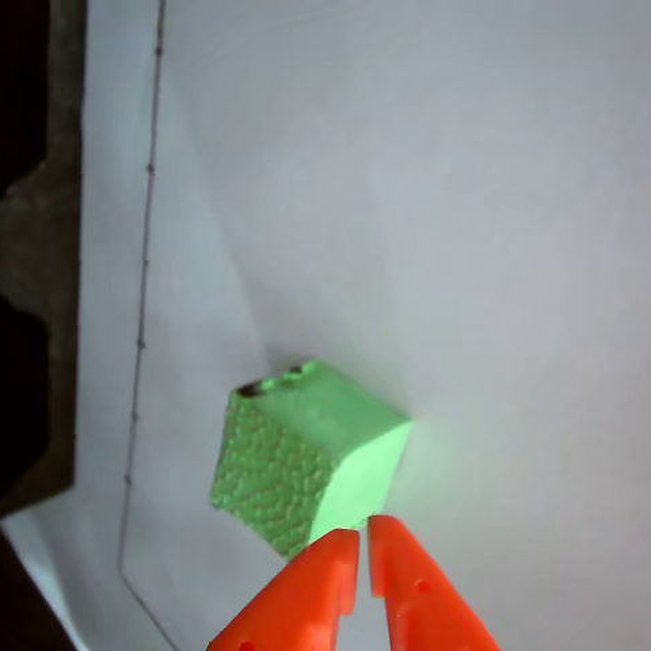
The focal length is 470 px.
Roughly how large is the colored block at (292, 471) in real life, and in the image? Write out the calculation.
True size: about 4.2 cm
Edge pixels: (255, 529), (352, 382)
Apparent size = sqrt((352 - 255)^2 + (529 - 382)^2) = 176 px
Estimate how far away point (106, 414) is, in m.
0.22
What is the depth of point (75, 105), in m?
0.18
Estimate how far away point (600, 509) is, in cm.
9.2
